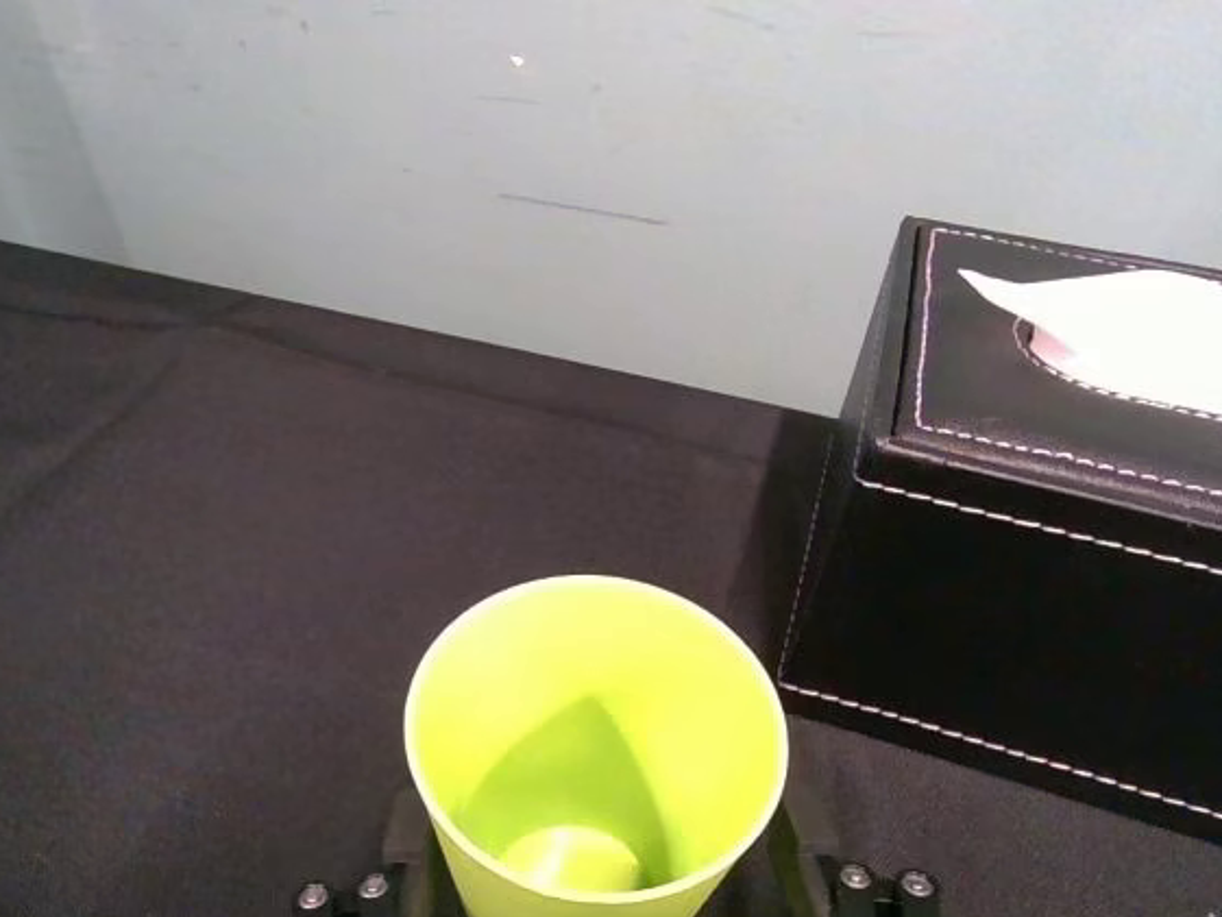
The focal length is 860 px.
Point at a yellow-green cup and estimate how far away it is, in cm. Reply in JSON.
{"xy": [597, 741], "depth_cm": 18.9}
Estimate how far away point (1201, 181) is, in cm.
46.4
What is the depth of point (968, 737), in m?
0.23
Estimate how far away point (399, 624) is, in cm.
26.2
